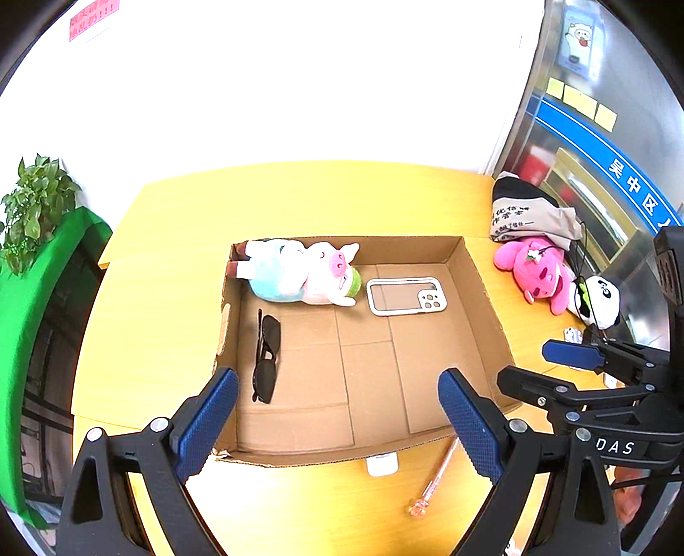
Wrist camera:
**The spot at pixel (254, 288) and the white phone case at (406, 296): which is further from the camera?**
white phone case at (406, 296)

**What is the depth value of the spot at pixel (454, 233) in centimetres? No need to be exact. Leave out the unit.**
62

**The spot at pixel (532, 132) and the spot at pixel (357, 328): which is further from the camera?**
spot at pixel (532, 132)

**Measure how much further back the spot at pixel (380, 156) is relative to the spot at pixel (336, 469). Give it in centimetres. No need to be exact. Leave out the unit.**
50

